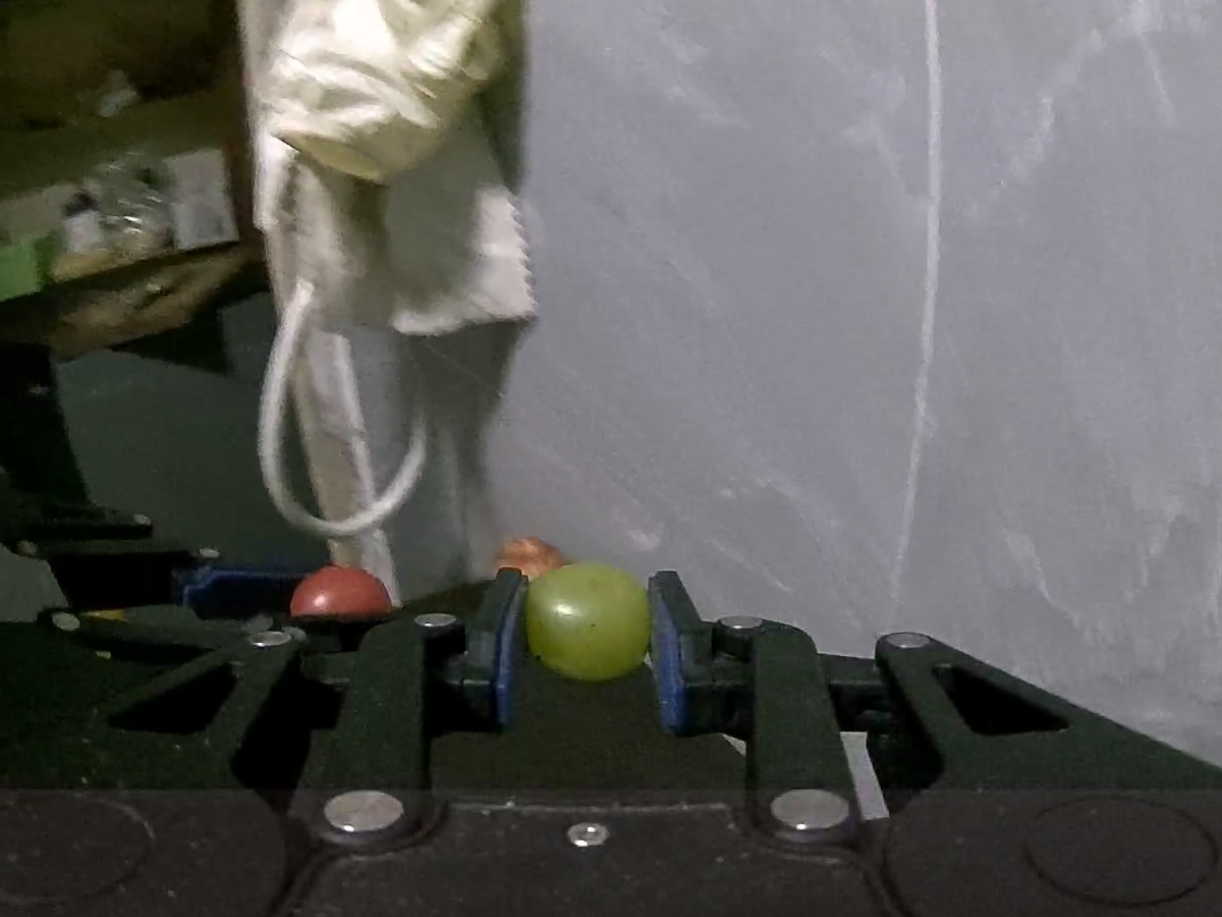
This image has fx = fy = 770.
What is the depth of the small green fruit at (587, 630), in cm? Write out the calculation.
Physical size ≈ 2.3 cm
Edges: (587, 562), (587, 682)
Apparent size = 682 − 562 = 120 px
Depth = focal length × physical size / apparent size = 770 × 2.3 / 120 = 14.8 cm
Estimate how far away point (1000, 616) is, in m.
0.259
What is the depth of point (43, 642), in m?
0.130
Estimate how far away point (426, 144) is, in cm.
50.2
